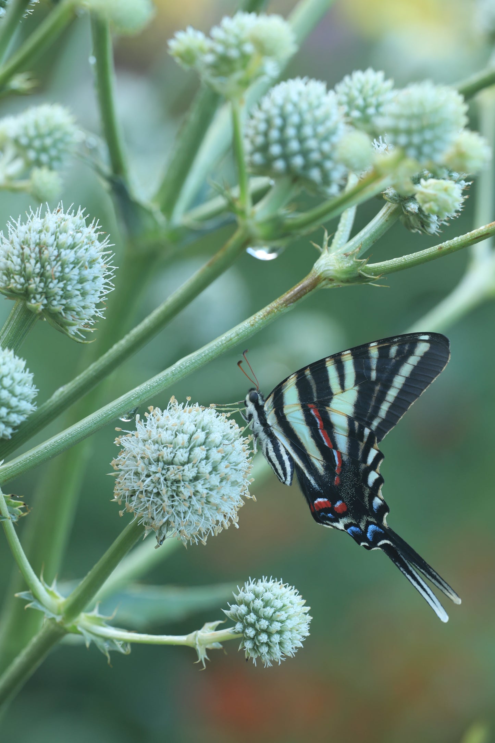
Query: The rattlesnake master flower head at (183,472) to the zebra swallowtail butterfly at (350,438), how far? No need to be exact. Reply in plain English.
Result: ~2 in
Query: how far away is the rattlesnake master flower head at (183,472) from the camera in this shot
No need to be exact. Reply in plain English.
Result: Estimated at 6 in.
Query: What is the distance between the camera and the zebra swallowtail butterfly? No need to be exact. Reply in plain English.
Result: Looks like 7 in.
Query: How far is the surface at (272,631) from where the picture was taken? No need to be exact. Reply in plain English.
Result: Somewhere near 6 in.
